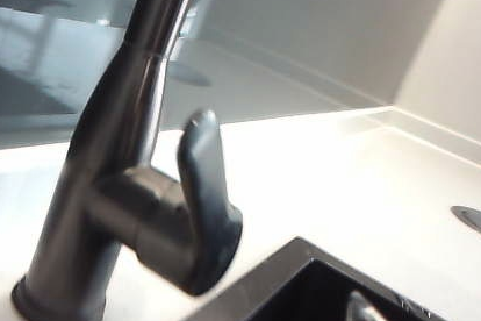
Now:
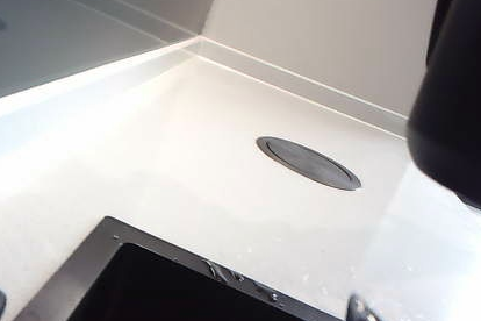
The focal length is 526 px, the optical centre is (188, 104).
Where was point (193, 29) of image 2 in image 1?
[383, 99]
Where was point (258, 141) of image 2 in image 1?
[453, 209]
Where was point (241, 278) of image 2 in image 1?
[429, 313]
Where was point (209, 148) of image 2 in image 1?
[398, 205]
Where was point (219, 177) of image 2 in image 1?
[408, 231]
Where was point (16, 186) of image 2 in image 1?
hidden
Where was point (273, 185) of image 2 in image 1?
[469, 249]
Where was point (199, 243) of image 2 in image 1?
[386, 278]
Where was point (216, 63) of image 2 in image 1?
[407, 135]
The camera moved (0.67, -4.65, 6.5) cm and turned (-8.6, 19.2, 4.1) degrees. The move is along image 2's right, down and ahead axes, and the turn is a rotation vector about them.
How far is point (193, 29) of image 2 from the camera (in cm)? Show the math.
Same point in image 1: (383, 99)
Lens distortion: small
With the camera's turn undone = (383, 99) rotated by (8.6, -19.2, -4.1) degrees = (196, 14)
Disparity in y = 14 - 29 = -15 px
Pixels from centre = 14 - 104 = -90 px
Depth = (focal length * move down - pixels from centre * move ahead) / disparity = (526 * (-4.65) - (-90) * 6.5) / (-15) = (-2445.9 - (-585)) / (-15) = -1860.9 / (-15) = 124.1 cm
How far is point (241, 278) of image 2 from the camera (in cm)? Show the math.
Same point in image 1: (429, 313)
Lens distortion: small
With the camera's turn undone = (429, 313) rotated by (8.6, -19.2, -4.1) degrees = (242, 202)
Disparity in y = 202 - 278 = -76 px
Pixels from centre = 202 - 104 = 98 px
Depth = (focal length * move down - pixels from centre * move ahead) / disparity = (526 * (-4.65) - 98 * 6.5) / (-76) = (-2445.9 - 637) / (-76) = -3082.9 / (-76) = 40.6 cm
